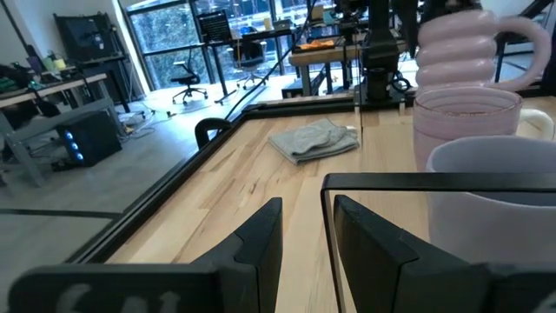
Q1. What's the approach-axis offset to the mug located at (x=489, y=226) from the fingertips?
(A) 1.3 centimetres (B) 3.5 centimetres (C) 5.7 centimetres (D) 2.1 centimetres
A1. B

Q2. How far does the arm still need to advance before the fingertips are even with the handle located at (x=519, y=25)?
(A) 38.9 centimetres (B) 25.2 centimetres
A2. B

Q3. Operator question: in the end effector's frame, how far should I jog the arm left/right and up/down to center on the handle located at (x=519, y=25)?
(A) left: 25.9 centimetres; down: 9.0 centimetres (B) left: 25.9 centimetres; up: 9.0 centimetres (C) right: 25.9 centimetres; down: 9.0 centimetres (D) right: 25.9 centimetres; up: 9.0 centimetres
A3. D

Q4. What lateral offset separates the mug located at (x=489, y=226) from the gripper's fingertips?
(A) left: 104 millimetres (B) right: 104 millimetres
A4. B

